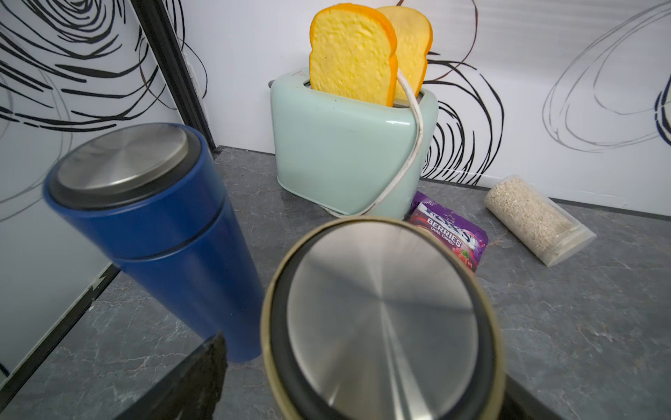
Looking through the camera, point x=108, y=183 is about 93 mm away.
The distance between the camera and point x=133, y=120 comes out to 367 mm.
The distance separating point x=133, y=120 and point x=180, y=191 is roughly 385 mm.
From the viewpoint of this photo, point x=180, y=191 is 101 mm away.
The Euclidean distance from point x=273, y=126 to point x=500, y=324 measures 381 mm.
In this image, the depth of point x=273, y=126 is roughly 336 mm.
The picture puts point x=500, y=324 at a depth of 284 mm.
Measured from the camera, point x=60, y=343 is 253 mm away.
